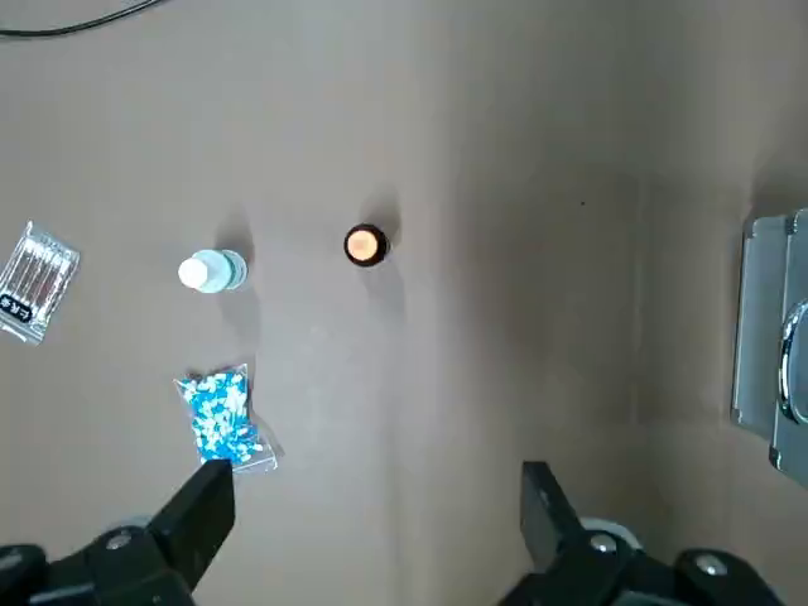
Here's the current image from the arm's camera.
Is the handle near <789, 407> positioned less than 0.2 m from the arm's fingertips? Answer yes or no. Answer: No
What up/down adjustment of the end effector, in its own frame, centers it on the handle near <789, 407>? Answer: 0.071 m down.
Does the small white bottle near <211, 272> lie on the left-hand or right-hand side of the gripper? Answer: Left.
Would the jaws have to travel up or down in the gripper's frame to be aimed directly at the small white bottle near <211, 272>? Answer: Up.
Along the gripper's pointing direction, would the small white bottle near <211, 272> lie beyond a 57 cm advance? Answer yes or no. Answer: No
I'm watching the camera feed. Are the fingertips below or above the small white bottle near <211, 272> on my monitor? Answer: Below.
